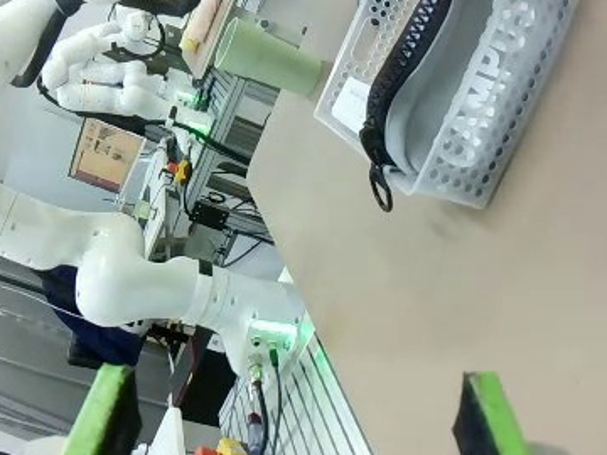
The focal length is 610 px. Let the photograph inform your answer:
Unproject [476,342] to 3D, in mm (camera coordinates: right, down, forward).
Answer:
(127, 85, 431)

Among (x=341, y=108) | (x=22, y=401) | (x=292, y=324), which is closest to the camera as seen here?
(x=341, y=108)

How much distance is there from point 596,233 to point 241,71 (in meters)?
0.694

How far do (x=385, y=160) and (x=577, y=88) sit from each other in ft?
0.522

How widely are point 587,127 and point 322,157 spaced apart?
469 mm

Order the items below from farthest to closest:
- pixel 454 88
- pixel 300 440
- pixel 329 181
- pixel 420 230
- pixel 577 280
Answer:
pixel 300 440
pixel 329 181
pixel 420 230
pixel 454 88
pixel 577 280

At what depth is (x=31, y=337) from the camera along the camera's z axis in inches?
148.76

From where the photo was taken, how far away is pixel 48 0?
677mm

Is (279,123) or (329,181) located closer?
(329,181)

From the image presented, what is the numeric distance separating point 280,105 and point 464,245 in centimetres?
69.1

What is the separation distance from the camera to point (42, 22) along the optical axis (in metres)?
0.679

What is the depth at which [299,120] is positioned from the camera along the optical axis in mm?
974

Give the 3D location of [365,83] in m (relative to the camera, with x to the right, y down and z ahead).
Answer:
(0.072, -0.165, 0.687)

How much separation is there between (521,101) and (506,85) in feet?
0.069

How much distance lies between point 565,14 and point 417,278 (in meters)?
0.255

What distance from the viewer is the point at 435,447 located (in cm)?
43.3

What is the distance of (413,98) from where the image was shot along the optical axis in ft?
1.528

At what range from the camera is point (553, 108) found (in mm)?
425

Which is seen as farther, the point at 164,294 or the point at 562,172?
the point at 164,294

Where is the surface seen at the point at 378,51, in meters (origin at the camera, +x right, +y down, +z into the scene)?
(0.089, -0.203, 0.682)

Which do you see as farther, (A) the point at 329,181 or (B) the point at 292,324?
(B) the point at 292,324

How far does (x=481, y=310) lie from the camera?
1.433 feet

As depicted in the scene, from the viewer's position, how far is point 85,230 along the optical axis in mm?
892
